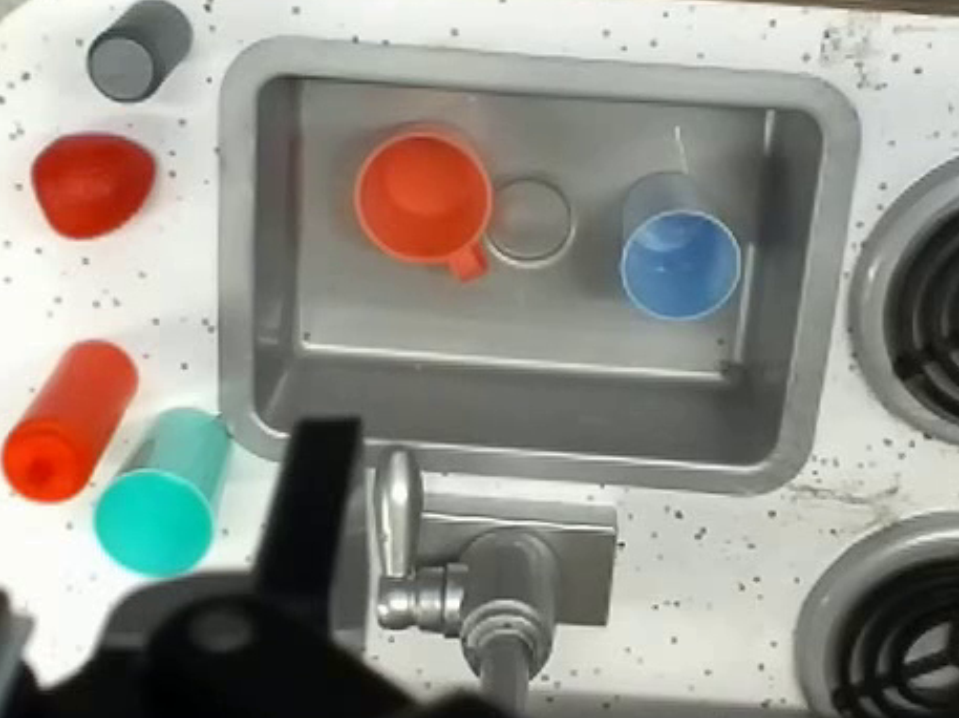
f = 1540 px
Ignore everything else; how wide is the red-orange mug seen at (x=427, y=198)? roughly 5.8cm
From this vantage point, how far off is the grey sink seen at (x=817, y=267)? I'd estimate 62.7cm.
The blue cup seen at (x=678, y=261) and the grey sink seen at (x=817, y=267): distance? It comes to 5.6cm.
